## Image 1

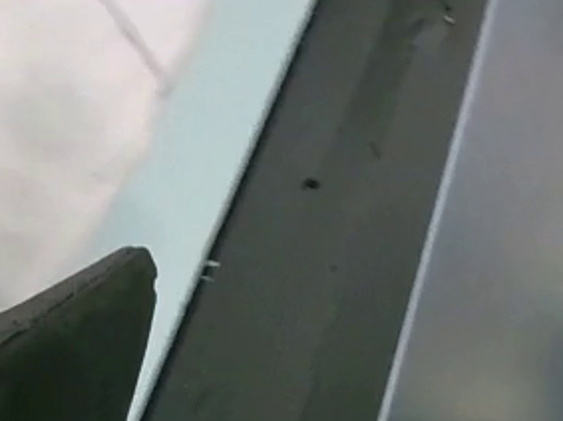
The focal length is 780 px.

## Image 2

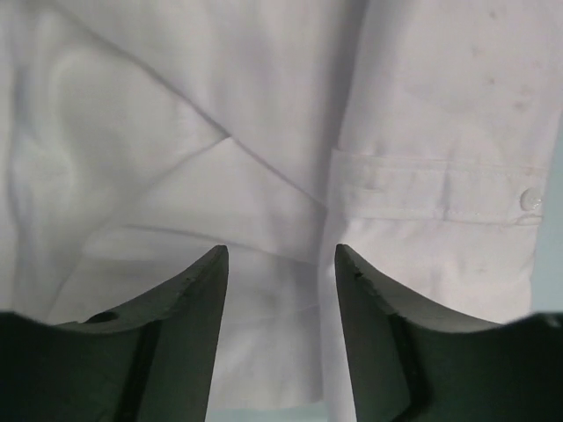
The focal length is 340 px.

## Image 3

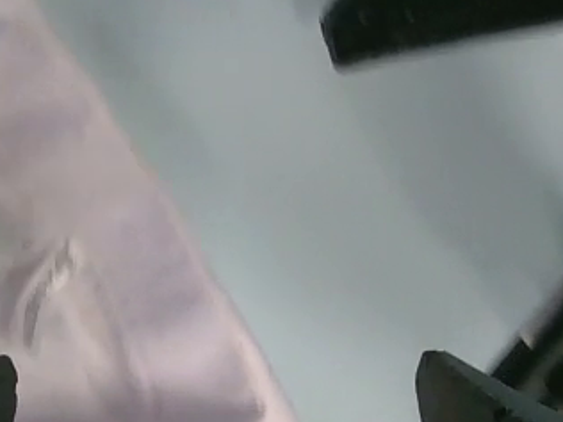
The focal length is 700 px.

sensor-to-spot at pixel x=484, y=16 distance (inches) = 5
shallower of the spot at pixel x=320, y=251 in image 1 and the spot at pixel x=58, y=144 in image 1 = spot at pixel x=58, y=144 in image 1
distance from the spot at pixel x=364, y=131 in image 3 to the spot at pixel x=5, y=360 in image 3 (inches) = 7
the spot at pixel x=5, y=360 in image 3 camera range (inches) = 5
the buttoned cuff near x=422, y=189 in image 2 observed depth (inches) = 6
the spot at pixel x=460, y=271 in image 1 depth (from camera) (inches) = 15
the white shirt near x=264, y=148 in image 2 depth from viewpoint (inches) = 6
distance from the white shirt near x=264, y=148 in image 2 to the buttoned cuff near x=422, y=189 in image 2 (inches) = 3
